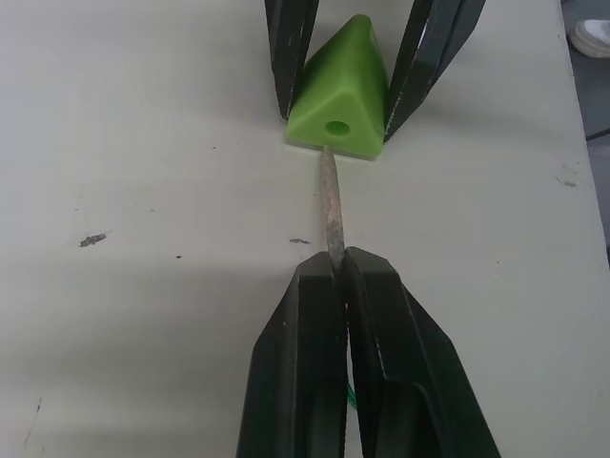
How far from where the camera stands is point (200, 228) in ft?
0.37

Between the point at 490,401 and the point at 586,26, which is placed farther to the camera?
the point at 586,26

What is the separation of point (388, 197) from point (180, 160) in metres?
0.07

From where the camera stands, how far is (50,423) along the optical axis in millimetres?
94

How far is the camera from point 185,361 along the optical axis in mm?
100

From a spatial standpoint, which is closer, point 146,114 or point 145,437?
point 145,437

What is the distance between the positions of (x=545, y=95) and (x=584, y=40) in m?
1.29

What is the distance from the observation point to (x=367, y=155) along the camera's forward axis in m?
0.12

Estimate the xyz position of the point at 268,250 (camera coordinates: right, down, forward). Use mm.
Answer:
(-11, 7, 111)

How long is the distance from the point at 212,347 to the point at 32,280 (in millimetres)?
54

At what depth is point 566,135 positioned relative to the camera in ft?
0.44

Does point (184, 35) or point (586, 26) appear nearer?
point (184, 35)

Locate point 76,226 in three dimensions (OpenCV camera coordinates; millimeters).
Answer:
(-68, 0, 110)

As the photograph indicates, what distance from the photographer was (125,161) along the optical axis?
0.12 m

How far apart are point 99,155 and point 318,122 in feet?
0.23

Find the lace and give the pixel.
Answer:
[331,204]

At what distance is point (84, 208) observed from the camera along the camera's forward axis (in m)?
0.11

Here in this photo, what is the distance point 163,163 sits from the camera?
0.387 ft
